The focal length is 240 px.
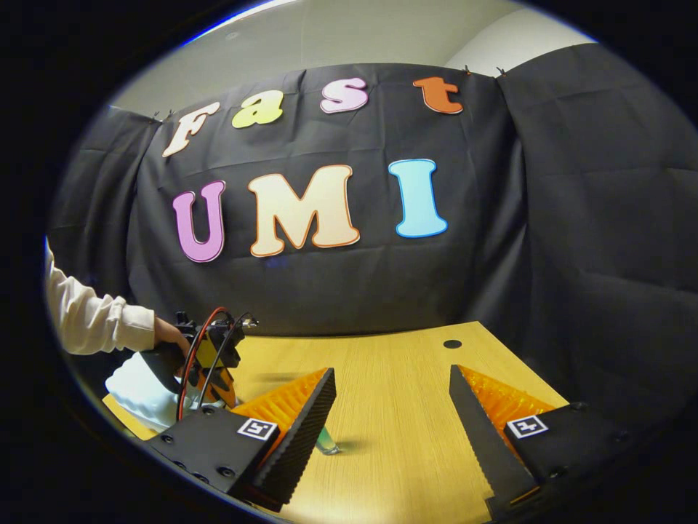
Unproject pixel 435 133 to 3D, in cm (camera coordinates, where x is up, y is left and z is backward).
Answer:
(58.1, -30.8, -74.1)

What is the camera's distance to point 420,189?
2.405 ft

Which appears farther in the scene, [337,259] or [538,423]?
[337,259]

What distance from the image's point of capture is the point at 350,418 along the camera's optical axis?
0.38m

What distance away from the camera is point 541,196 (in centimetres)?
62.2

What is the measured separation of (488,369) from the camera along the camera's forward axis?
0.45m

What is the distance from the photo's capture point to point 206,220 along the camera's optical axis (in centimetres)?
74.6

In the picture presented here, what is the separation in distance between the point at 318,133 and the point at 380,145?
0.25m

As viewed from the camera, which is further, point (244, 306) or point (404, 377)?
point (244, 306)

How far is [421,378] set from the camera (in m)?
0.48

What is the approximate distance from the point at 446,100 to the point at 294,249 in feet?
3.21

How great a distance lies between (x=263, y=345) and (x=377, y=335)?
40.4cm

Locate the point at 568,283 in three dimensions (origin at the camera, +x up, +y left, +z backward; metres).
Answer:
(-0.078, -0.734, -0.521)

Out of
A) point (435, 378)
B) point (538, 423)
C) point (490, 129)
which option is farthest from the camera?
point (490, 129)

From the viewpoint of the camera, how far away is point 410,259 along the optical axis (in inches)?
28.62

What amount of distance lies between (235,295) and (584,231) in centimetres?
123.4

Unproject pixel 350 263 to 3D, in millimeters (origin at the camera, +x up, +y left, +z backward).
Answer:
(-6, -3, -739)

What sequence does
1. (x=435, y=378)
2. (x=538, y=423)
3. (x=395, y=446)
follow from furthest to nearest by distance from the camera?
(x=435, y=378) → (x=395, y=446) → (x=538, y=423)

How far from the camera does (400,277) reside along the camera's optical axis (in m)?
0.73

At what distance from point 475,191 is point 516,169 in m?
0.26

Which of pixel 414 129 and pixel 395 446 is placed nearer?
pixel 395 446

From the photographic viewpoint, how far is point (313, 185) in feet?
2.47

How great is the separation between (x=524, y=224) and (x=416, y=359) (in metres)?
0.71
